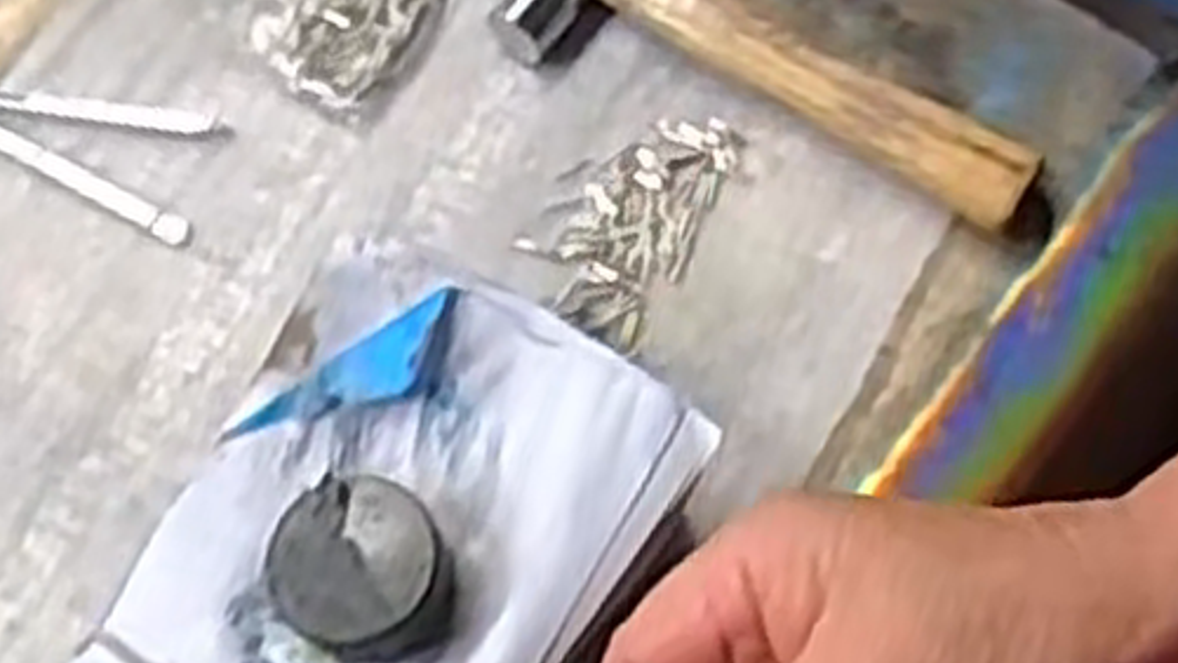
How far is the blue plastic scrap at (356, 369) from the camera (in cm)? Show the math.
Opposite edges: (223, 440), (457, 289)
Real size ~ 6.7 cm
Apparent size = sqrt((457 - 223)**2 + (440 - 289)**2) = 278 px
Focal length ~ 1740 px
Distance = focal length * real size / apparent size = 1740 * 6.7 / 278 = 41.9 cm
